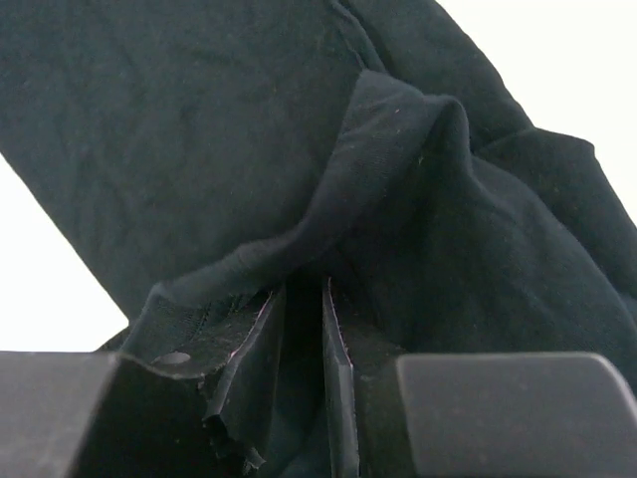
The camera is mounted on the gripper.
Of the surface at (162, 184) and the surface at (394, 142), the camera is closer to the surface at (394, 142).
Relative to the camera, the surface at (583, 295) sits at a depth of 127 millimetres.
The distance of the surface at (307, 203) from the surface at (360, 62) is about 60 millimetres.
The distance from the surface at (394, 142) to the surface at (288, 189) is 49 millimetres.
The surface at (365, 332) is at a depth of 93 millimetres.
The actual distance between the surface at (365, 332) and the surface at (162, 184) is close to 119 millimetres.
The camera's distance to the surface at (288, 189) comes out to 157 millimetres.
